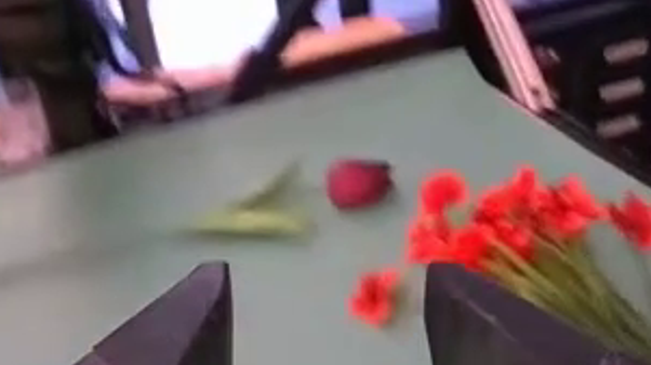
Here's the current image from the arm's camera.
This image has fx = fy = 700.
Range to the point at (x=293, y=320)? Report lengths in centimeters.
40.5 cm
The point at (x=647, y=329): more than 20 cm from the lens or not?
Yep
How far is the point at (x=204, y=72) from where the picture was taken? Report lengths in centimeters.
66.2 cm
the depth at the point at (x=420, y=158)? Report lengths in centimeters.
53.9 cm
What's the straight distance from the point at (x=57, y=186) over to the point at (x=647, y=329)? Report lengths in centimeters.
43.4 cm
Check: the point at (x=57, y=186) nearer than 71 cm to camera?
Yep
